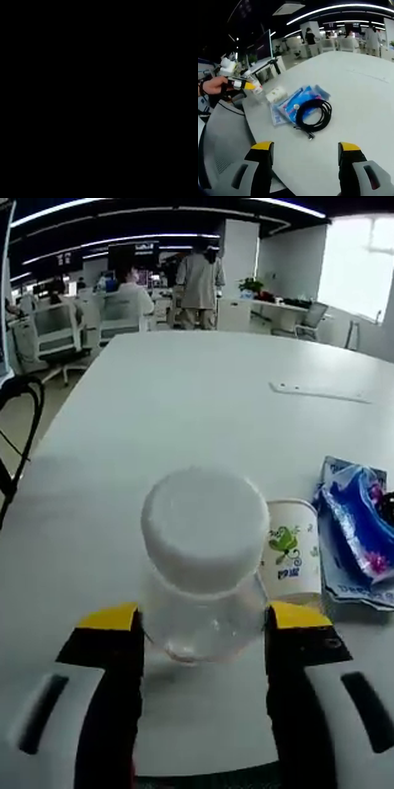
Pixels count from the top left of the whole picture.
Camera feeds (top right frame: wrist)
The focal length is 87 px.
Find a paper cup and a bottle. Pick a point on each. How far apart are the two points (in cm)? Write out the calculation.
Paper cup: at (274, 95), depth ~ 34.1 cm
Bottle: at (254, 87), depth ~ 32.8 cm
Gap in the image plane ~ 9.8 cm
Depth gap = 34.1 - 32.8 = 1.3 cm
Straight-line distance = sqrt(gap in the image plane**2 + depth gap**2) = sqrt(9.8**2 + 1.3**2) = 9.9 cm
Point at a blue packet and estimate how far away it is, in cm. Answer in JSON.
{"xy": [291, 105], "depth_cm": 28.0}
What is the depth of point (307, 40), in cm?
285.5
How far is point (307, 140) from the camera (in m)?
0.208
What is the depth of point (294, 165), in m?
0.162
